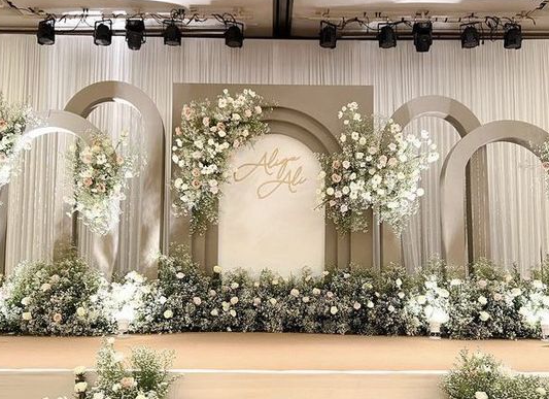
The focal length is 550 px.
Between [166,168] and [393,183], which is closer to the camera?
[393,183]

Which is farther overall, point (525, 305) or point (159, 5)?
point (159, 5)

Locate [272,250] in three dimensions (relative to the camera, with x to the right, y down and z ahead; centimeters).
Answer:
(-2, 61, 655)

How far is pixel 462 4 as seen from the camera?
6.89m

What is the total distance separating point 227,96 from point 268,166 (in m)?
0.96

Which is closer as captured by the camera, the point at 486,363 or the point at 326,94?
the point at 486,363

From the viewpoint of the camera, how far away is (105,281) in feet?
19.8

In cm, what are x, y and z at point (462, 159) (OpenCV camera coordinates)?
(224, -47, 659)

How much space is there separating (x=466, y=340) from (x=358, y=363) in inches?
81.0

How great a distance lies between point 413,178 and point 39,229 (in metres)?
4.97

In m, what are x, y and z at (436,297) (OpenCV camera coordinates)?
(1.78, 1.08, 6.00)

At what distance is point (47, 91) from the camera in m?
7.79

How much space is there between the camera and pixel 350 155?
21.1 feet

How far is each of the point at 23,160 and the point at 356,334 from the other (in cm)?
504

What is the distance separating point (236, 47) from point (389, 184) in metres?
2.99

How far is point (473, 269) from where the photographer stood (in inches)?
260

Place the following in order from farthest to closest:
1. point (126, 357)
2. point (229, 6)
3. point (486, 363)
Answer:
point (229, 6) → point (126, 357) → point (486, 363)

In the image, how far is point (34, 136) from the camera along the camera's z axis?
6.48m

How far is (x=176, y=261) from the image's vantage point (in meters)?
6.31

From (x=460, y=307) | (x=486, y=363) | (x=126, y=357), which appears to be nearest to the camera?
(x=486, y=363)

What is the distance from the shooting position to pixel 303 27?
25.0 feet

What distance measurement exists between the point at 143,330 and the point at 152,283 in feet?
1.76

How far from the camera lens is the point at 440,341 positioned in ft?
18.2
